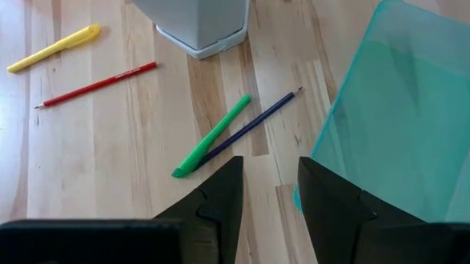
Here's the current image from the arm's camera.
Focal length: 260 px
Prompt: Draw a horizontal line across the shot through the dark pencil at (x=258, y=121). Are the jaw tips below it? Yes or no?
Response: yes

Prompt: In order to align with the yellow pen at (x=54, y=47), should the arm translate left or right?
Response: left

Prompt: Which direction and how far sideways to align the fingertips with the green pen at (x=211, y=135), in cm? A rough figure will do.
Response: 6 to the left

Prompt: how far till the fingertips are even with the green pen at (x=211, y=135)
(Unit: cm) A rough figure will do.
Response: 20

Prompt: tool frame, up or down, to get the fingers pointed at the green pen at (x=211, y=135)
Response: down

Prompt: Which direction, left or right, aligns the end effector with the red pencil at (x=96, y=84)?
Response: left

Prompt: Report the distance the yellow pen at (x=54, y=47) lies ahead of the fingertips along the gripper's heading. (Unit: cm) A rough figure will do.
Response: 28

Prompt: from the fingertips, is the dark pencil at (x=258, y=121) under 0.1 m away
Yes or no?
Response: no

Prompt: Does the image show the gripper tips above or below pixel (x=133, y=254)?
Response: above

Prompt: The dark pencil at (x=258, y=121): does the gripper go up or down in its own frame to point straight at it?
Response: down

